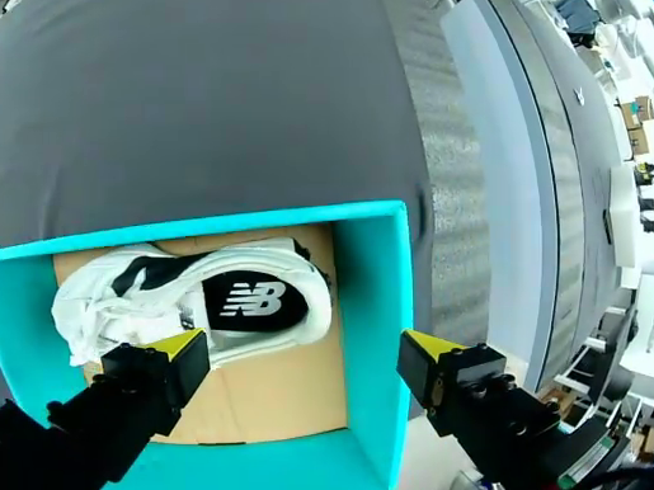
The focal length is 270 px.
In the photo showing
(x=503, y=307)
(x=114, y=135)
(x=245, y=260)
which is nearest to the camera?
(x=245, y=260)

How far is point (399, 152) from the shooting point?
313 mm

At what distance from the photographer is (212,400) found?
264 millimetres

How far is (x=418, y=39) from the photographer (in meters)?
0.321

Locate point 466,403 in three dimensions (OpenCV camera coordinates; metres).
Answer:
(0.039, 0.044, 0.058)

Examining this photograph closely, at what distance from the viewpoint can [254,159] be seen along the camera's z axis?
0.873ft

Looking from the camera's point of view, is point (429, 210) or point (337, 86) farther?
point (429, 210)

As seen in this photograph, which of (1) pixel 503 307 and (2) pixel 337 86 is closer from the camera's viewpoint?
(2) pixel 337 86

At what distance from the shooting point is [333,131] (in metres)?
0.288

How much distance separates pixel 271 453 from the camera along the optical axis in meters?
0.263

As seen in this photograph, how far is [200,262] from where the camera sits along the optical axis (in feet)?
0.592

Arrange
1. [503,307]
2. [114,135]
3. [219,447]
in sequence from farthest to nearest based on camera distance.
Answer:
1. [503,307]
2. [219,447]
3. [114,135]

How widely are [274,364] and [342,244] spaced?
0.158 metres

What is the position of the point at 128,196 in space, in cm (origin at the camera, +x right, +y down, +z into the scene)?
(-21.3, -5.1, 22.9)

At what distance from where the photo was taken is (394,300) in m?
0.178

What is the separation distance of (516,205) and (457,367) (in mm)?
708

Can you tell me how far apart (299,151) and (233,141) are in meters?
0.073

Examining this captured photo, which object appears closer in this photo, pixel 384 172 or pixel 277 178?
pixel 277 178

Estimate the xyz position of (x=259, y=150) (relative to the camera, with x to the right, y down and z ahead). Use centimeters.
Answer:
(-7.1, -10.1, 26.7)

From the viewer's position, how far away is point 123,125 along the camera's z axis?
0.218m

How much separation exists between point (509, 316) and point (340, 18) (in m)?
0.823

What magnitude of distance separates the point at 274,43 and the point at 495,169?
652 mm

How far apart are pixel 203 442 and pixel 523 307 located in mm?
787
